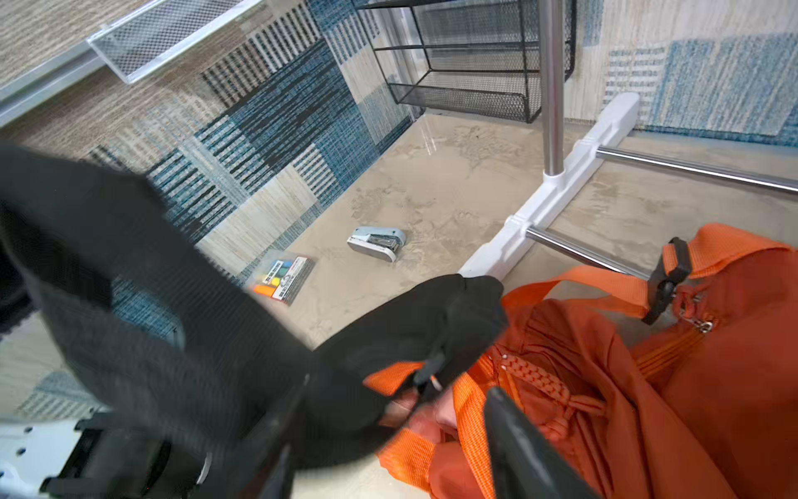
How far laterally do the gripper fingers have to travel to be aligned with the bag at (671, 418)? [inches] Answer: 6.7 in right
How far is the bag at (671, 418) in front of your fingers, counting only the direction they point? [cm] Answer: Roughly 5.0 cm
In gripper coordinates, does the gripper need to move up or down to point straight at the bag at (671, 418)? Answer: Down
